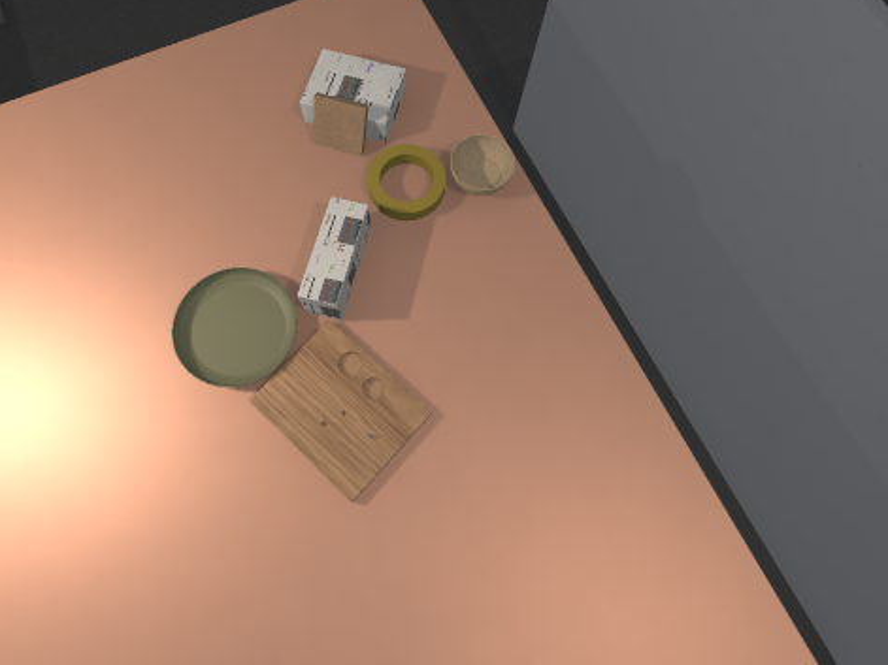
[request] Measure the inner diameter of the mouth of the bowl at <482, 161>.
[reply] 0.087 metres
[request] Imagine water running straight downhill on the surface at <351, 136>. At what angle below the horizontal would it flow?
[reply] 61°
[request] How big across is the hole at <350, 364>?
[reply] 0.032 metres
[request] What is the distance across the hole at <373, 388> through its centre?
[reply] 0.028 metres
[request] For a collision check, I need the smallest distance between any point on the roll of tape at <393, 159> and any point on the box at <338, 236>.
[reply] 0.027 metres
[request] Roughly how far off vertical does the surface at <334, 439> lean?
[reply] 90°
